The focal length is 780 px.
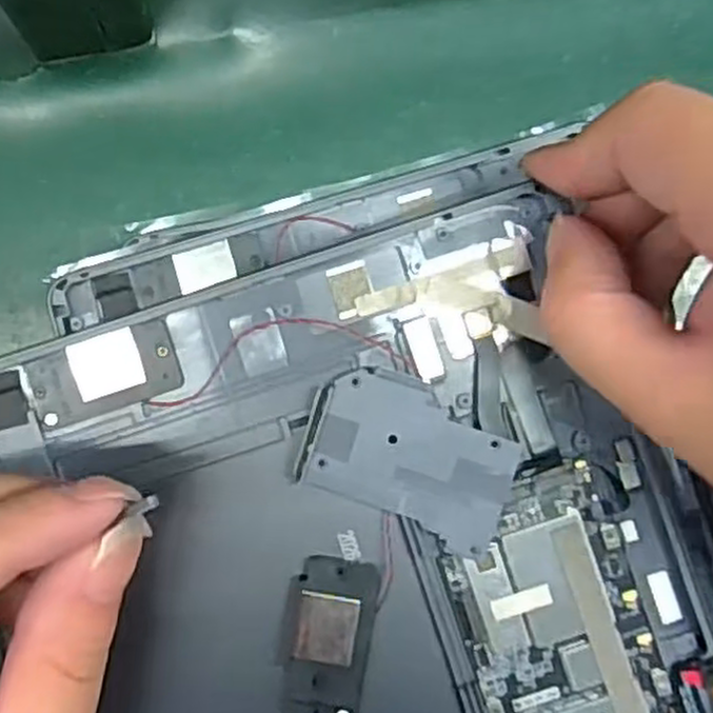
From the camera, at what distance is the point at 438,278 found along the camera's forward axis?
201mm

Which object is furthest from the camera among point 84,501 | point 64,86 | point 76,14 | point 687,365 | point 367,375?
point 64,86

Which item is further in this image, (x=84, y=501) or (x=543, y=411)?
(x=543, y=411)

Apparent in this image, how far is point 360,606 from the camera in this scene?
0.655 feet

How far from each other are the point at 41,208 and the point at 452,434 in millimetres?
165

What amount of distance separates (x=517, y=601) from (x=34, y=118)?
0.710 ft

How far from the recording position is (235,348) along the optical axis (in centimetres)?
19.4

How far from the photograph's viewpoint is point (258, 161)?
275 millimetres

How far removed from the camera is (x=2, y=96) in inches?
10.05

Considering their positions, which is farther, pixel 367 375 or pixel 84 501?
pixel 367 375

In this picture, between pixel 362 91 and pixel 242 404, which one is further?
pixel 362 91

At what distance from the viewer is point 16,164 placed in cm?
26.0

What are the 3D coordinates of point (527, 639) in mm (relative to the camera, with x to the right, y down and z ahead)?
(41, 70, 206)

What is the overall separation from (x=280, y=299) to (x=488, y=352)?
54 millimetres

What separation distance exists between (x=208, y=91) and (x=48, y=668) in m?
0.196

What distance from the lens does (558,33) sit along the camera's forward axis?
0.936 feet

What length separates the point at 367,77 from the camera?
0.277 meters

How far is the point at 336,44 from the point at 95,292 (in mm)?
129

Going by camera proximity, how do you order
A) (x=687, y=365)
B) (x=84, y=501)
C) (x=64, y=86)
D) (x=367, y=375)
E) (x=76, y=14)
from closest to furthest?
(x=84, y=501) < (x=687, y=365) < (x=367, y=375) < (x=76, y=14) < (x=64, y=86)

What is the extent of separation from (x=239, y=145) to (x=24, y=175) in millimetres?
77

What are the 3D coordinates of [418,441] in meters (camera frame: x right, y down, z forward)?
(0.014, 0.020, 0.196)

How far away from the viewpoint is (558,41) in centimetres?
28.5

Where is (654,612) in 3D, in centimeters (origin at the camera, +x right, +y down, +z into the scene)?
(7.3, 6.3, 21.2)
